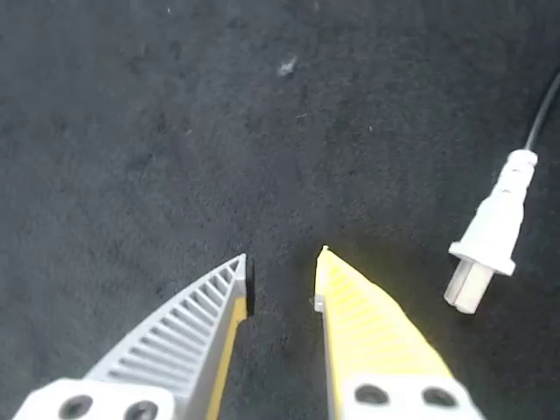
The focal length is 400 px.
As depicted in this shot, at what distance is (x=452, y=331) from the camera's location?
14.0cm

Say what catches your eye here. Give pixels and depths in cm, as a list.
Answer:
- table (132, 131): 15.7 cm

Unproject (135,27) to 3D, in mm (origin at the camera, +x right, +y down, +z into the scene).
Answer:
(-53, -70, 157)

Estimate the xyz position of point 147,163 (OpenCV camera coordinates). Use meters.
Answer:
(-0.048, -0.016, 0.156)

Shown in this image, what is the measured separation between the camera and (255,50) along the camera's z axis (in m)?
0.151

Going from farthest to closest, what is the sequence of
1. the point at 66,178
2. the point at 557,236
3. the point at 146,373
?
1. the point at 66,178
2. the point at 557,236
3. the point at 146,373

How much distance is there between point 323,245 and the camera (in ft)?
0.480

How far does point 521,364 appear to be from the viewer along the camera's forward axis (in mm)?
137

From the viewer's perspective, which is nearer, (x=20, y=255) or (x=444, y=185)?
(x=444, y=185)

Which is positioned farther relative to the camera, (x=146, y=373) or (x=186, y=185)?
(x=186, y=185)

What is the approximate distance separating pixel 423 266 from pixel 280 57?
0.305 ft

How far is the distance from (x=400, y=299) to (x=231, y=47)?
0.112m

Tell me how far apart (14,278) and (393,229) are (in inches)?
5.93

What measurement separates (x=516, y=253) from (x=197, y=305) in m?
0.110

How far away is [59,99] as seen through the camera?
161 mm

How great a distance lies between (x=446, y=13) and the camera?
0.143 m

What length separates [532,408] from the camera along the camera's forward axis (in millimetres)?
136

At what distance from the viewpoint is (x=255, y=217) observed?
15.0 cm
